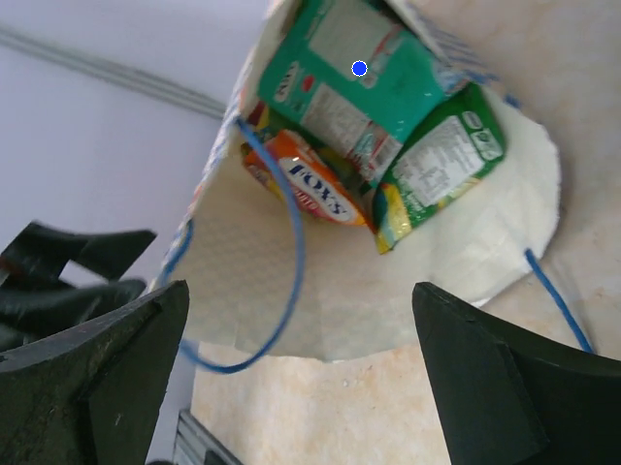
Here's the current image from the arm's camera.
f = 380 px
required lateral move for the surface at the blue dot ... Right
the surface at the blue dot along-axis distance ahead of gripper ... 25.7cm
